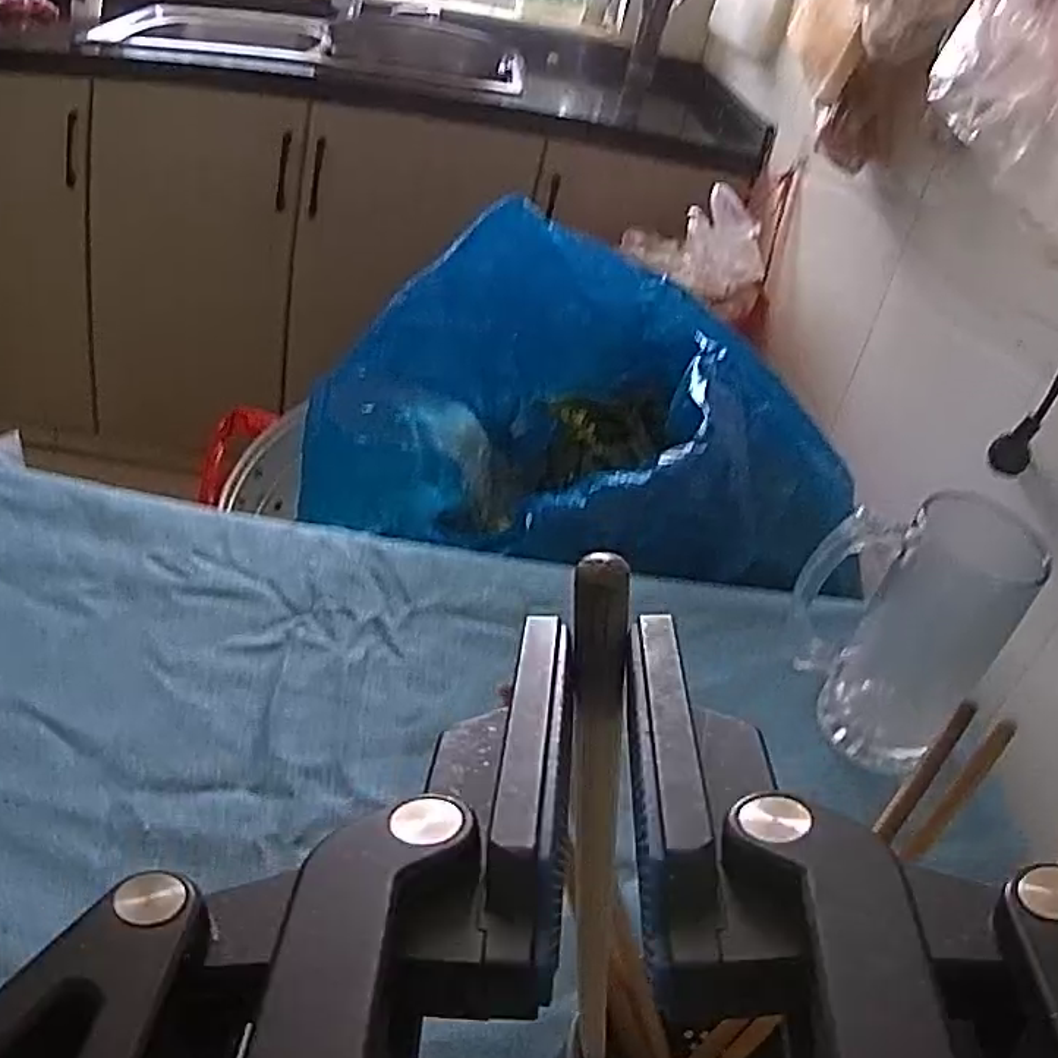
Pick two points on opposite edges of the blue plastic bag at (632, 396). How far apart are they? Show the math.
Real size ≈ 40.6 cm
Edge pixels: (351, 350), (815, 426)
Apparent size = √((815 − 351)² + (426 − 350)²) = 470 px
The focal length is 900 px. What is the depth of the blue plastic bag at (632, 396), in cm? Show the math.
Distance from the camera = focal length × real size ÷ apparent size = 900 × 40.6 ÷ 470 = 77.7 cm
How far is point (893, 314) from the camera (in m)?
0.928
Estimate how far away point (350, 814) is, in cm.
37.5
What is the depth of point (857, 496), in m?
0.948
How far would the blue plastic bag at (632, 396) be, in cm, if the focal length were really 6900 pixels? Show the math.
Distance from the camera = focal length × real size ÷ apparent size = 6900 × 40.6 ÷ 470 = 596.0 cm
